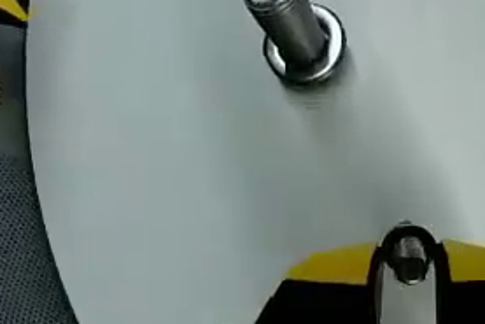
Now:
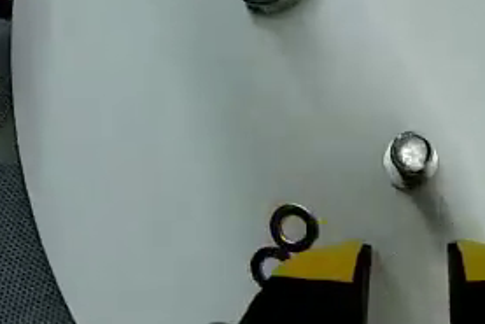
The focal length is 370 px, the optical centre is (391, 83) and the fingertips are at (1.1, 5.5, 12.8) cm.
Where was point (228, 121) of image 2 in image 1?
[255, 189]
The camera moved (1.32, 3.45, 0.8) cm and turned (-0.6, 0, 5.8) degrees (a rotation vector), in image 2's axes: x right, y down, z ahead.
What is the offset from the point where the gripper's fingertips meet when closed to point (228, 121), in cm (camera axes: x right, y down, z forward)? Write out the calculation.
Same point in image 1: (255, 189)
Lens distortion: too large to triangulate
Depth ≈ 14.3 cm
Right of the camera ≈ -6.8 cm
Down from the camera ≈ 1.6 cm
Offset = (right, down, depth) - fingertips = (-6.8, 1.6, 14.3) - (1.1, 5.5, 12.8) = (-7.9, -3.9, 1.5) cm
Between the fingers? no
